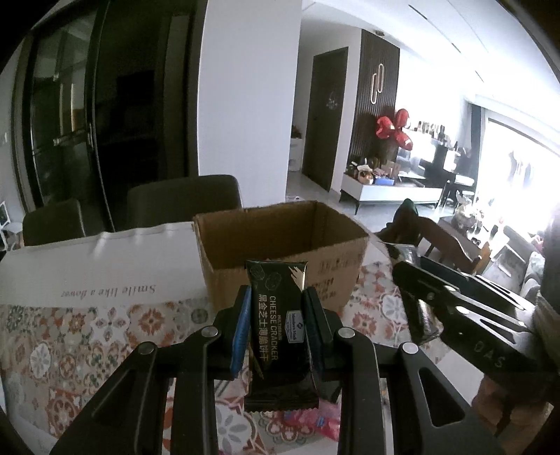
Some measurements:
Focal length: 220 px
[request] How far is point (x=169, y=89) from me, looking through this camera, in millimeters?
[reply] 1006 mm
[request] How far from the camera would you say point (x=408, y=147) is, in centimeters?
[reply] 210.4 cm
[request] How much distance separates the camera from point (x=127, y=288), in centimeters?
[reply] 35.7 cm
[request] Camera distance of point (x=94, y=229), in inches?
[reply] 47.8 in
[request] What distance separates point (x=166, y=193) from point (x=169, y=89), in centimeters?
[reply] 98.9 cm
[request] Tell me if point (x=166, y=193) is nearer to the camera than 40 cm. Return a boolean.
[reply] false
